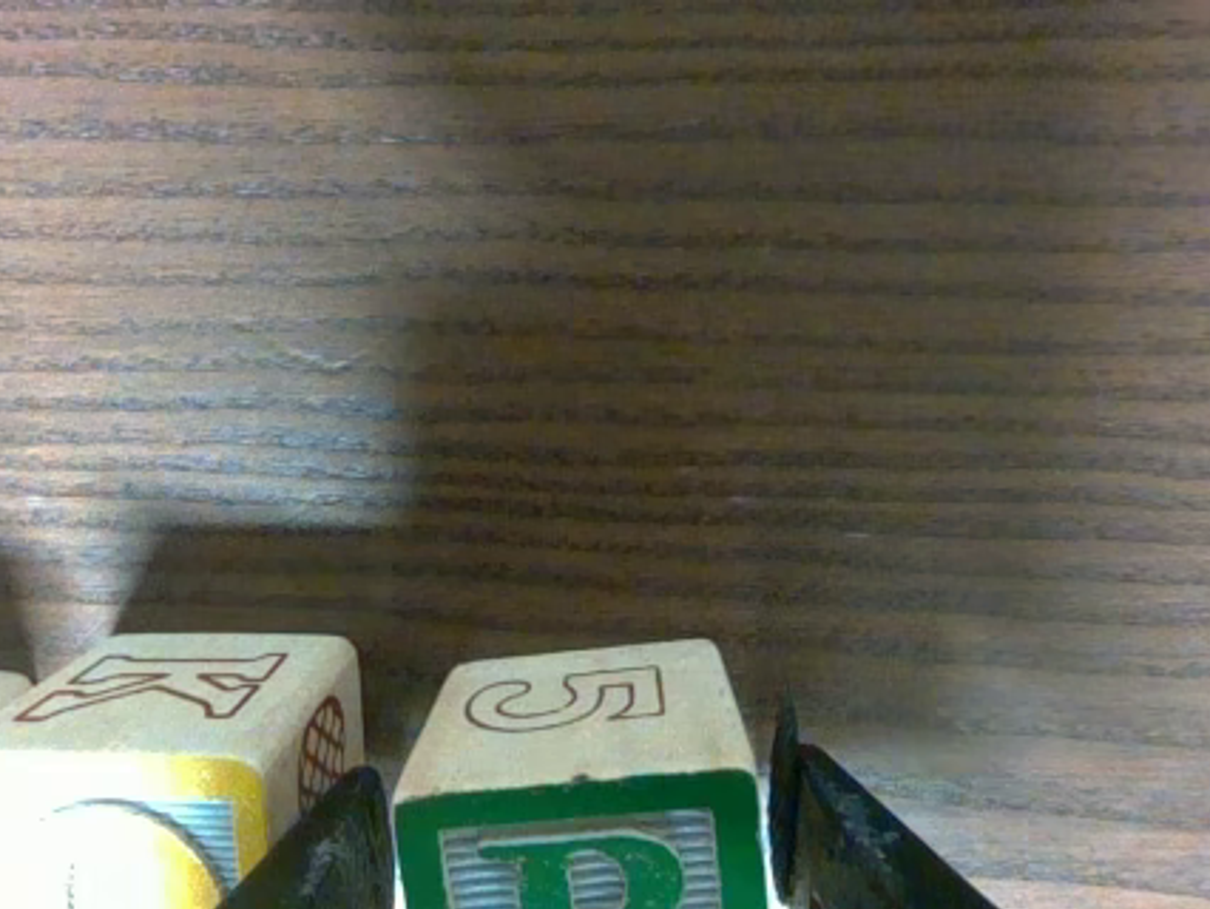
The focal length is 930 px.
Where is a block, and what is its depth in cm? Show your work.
Pixel: (578, 785)
Opposite edges: (402, 859), (755, 828)
Span in pixels = sqrt((755 - 402)**2 + (859 - 828)**2) = 354 px
Physical span ~ 3.0 cm
Depth = focal length * physical span / span in pixels = 930 * 3.0 / 354 = 7.9 cm
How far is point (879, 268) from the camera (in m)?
0.094
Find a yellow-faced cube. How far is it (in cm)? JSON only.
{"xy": [115, 796], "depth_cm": 7.6}
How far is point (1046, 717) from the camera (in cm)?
10.2
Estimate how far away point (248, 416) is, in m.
0.100
